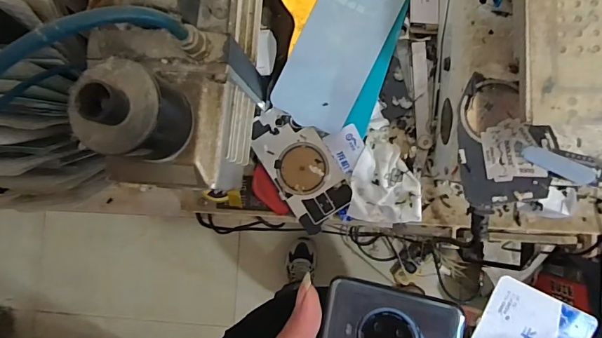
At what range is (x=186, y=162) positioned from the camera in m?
0.278

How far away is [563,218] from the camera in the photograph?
36.5cm

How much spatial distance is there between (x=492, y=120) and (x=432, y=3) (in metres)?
0.142

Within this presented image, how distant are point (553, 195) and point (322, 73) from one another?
24.4 centimetres

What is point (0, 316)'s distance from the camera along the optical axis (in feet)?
5.088

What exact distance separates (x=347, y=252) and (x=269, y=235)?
0.298 meters

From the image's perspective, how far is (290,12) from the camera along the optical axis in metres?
0.384

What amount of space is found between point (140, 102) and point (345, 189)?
222 mm

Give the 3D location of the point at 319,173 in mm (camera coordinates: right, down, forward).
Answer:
(19, 5, 395)

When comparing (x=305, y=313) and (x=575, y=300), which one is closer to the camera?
(x=305, y=313)

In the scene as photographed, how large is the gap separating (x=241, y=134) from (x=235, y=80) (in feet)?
0.185

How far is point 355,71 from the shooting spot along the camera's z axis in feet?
1.264

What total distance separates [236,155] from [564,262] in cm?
110.8

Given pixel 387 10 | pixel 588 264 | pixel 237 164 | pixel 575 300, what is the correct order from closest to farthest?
pixel 237 164
pixel 387 10
pixel 588 264
pixel 575 300

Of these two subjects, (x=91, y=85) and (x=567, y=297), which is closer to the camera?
(x=91, y=85)

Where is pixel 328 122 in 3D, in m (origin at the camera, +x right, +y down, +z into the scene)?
(0.027, -0.046, 0.387)

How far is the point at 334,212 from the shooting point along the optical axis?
394 mm

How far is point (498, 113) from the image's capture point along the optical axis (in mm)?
307

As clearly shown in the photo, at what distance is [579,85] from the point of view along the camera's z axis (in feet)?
0.823

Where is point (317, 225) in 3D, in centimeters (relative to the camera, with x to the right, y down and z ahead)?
(1.7, 5.7, 39.7)

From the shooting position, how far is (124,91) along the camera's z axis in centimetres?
22.8

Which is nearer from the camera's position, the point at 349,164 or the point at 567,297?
the point at 349,164

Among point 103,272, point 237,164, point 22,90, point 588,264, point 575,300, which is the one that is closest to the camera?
point 237,164
